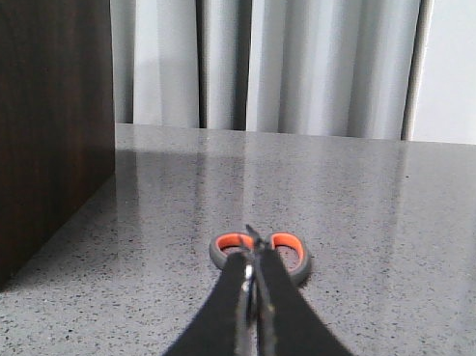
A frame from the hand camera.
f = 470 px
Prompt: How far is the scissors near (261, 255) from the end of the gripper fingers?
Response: 0.4 inches

